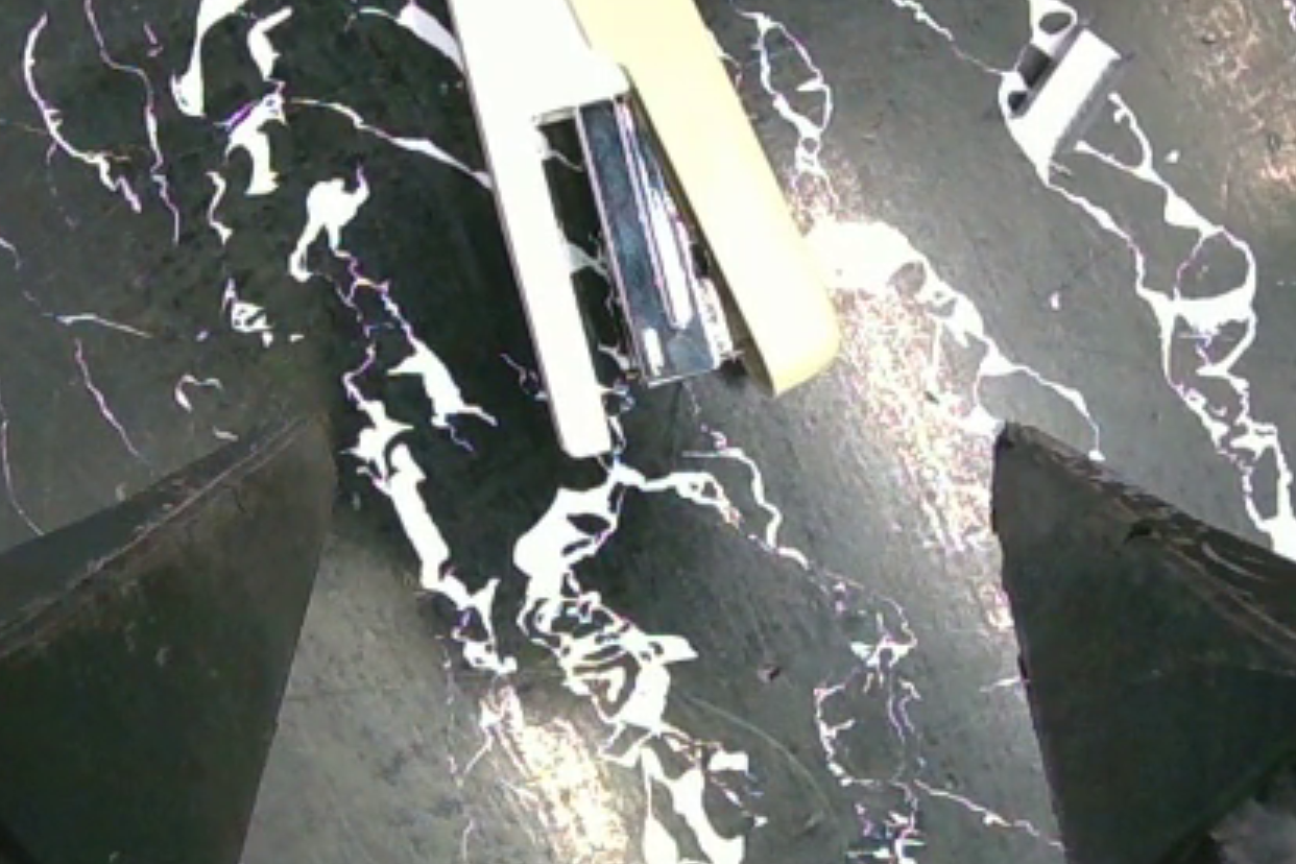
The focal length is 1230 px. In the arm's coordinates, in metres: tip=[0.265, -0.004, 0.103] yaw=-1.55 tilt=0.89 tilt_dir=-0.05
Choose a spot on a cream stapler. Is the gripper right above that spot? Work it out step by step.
Cream stapler: at (577, 20)
Going straight down, the gripper lands at: (612, 405)
Gap right in the picture ~ -0.009 m
Gap up in the picture ~ 0.069 m
Picture right, in the arm's axes = (cos(yaw), sin(yaw)) = (cos(-1.55), sin(-1.55)) = (0.021, -1.000)
Picture up, in the arm's axes = (-sin(yaw), cos(yaw)) = (1.000, 0.021)
Move = gap right * picture right + gap up * picture up = -0.009 * (0.021, -1.000) + 0.069 * (1.000, 0.021) = (0.069, 0.010) m
Goal = tip + move = (0.265, -0.004) + (0.069, 0.010) = (0.334, 0.006) m
Distance to move = sqrt(0.069**2 + 0.010**2) = 0.070 m
Lined up (within 0.02 m)? 0.070 >= 0.02, so no
